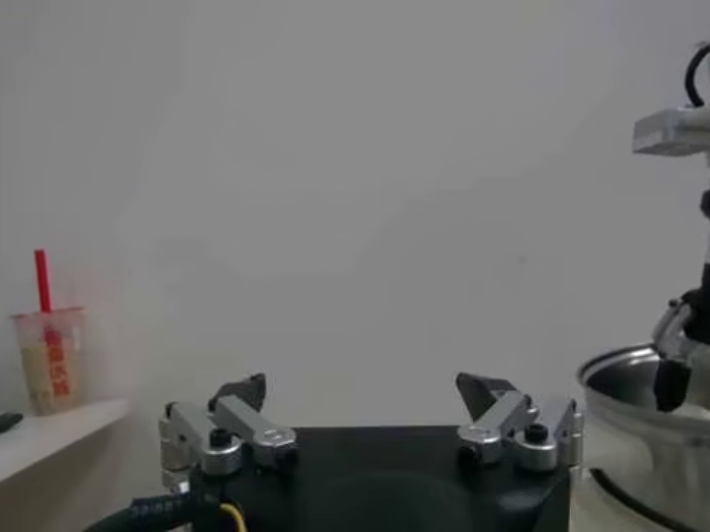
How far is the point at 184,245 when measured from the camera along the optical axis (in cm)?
68.1

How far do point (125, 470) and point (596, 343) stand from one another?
27.22 inches

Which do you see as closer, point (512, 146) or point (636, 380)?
point (636, 380)

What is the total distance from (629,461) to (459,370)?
0.334 metres

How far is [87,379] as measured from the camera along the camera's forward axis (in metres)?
0.687

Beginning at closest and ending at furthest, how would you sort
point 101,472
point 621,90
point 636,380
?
point 636,380 < point 621,90 < point 101,472

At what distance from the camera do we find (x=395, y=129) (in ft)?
2.151

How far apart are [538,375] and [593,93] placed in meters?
0.379

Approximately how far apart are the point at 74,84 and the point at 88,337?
0.380 m

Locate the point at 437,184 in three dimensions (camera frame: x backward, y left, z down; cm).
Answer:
(-65.1, -11.1, -11.1)

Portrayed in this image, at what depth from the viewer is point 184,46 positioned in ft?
2.231

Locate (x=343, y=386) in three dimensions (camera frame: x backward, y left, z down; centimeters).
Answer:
(-66.0, 1.7, 16.8)

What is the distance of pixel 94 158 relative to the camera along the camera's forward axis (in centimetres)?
69.3

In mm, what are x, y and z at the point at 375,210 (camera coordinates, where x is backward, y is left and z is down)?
(-658, -27, -76)

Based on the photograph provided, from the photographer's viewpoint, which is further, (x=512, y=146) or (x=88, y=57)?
(x=88, y=57)

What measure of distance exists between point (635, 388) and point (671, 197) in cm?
30.7

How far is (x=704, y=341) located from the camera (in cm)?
35.6

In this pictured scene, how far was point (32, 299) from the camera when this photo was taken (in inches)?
27.69

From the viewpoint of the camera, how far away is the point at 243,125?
0.673 metres

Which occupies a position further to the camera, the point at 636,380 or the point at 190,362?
the point at 190,362

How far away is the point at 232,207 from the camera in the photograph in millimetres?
675

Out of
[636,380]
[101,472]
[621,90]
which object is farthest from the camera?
[101,472]

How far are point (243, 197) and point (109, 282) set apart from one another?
241 mm
